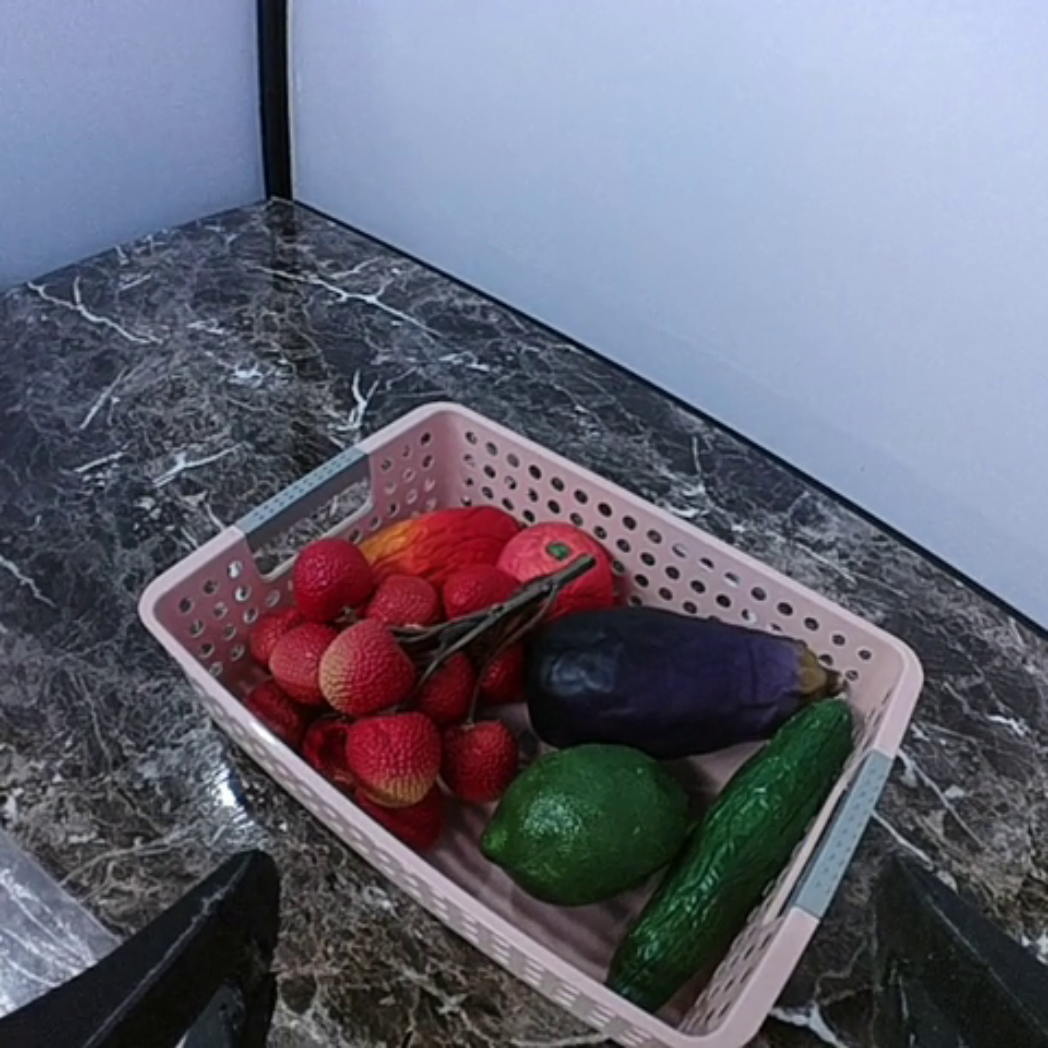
Should the camera swing left or right to carry the cucumber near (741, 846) away from the centre of the view?
Answer: Left.
Scrolling through this picture from its lower end, which of the dark purple eggplant or the cucumber do you come across first?
Answer: The cucumber.
